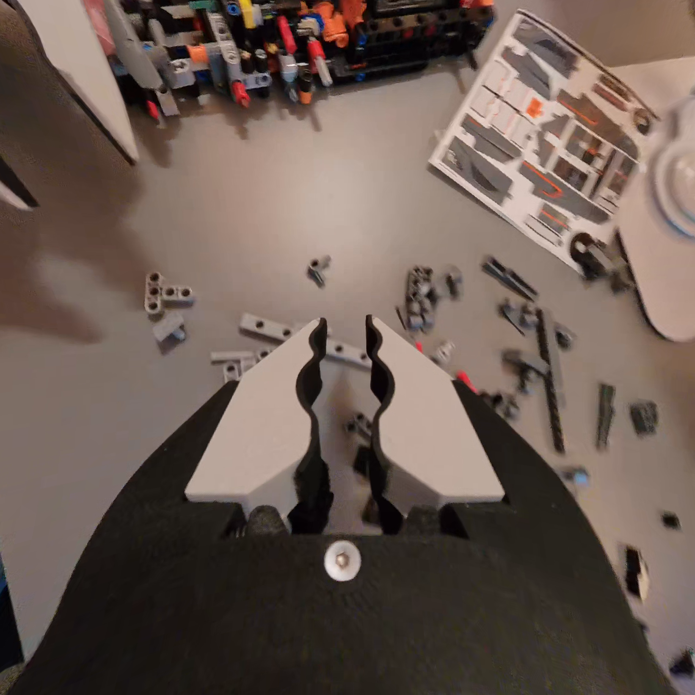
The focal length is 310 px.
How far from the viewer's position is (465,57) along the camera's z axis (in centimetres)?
22.6

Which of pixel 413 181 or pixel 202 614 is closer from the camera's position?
pixel 202 614

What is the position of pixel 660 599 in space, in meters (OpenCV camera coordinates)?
(0.226, 0.182, 0.220)

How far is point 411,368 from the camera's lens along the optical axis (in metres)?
0.099

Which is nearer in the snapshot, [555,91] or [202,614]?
[202,614]

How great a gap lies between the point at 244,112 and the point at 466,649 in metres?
0.254

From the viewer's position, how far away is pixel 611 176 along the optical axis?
0.790ft

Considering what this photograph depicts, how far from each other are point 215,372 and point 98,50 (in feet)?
0.440

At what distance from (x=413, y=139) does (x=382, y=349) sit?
0.183 meters

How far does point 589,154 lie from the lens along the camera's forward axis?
23.9 centimetres

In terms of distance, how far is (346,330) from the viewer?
19.3cm

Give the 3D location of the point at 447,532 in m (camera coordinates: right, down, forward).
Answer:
(0.021, 0.038, 0.063)

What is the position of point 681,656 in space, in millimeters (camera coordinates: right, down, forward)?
(240, 223, 218)

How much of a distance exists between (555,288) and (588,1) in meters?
0.248

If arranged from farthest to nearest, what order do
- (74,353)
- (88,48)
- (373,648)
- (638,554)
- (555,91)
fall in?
(555,91) > (638,554) > (74,353) > (88,48) > (373,648)

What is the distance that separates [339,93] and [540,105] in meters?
0.155

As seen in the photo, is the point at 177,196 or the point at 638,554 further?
the point at 638,554

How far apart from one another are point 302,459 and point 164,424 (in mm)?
135

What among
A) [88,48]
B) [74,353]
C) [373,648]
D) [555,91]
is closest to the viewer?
[373,648]

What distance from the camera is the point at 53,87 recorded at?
6.77 inches

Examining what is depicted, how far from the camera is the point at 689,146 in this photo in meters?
0.253

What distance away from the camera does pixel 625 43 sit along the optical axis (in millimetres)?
260

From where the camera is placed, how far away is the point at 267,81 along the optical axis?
183 mm
